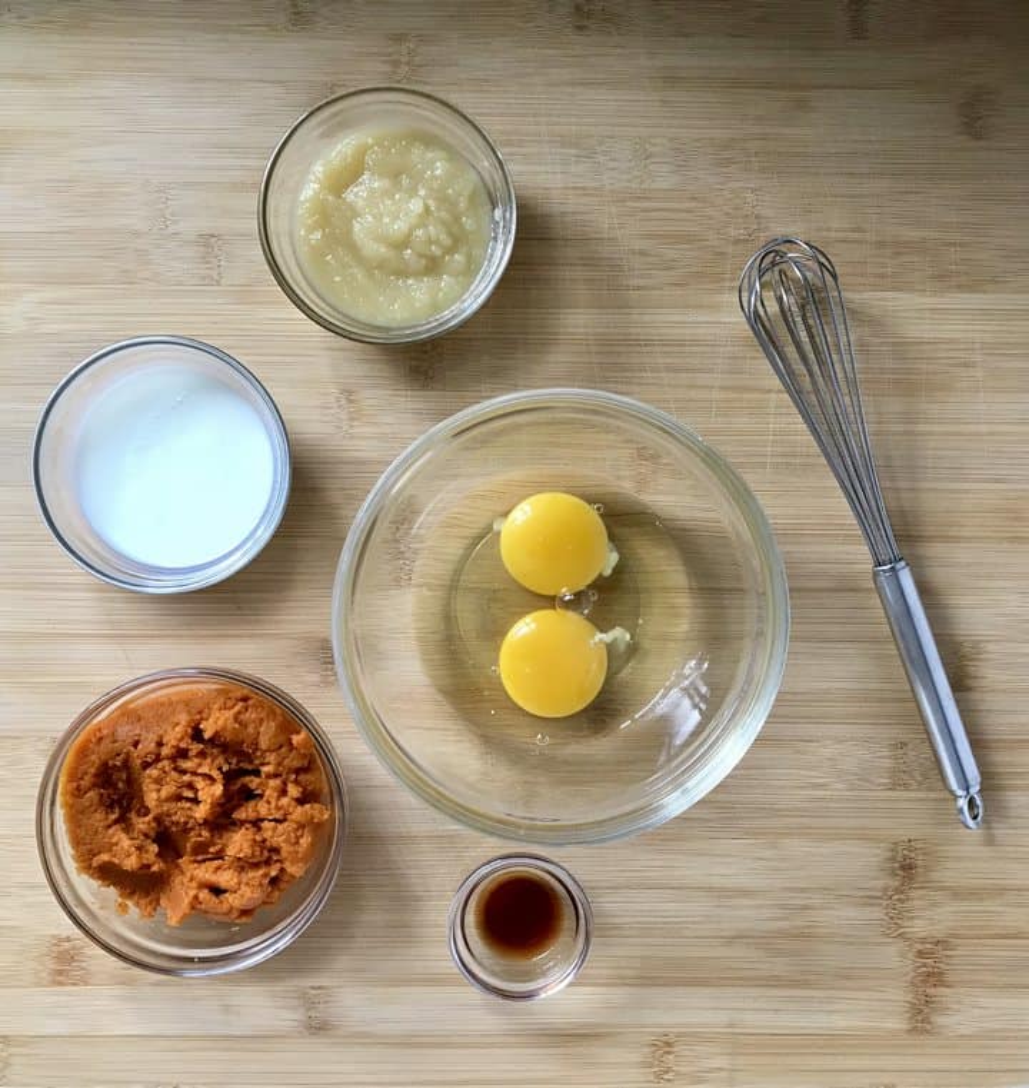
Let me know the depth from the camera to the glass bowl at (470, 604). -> The scene depth at the glass bowl at (470, 604) is 61.0cm.
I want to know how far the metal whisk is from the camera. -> In this image, the depth of the metal whisk is roughly 60.0cm.
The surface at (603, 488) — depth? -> In camera coordinates, the surface at (603, 488) has a depth of 60.6cm.
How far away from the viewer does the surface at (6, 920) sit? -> The z-distance from the camera to the surface at (6, 920) is 60.7cm.
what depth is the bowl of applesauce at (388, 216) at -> The camera is separated from the bowl of applesauce at (388, 216) by 58.8cm.
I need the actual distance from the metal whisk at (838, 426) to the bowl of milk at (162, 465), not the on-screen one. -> The actual distance between the metal whisk at (838, 426) and the bowl of milk at (162, 465) is close to 25.9cm.
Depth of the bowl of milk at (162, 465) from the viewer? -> The z-distance from the camera to the bowl of milk at (162, 465) is 59.9cm.
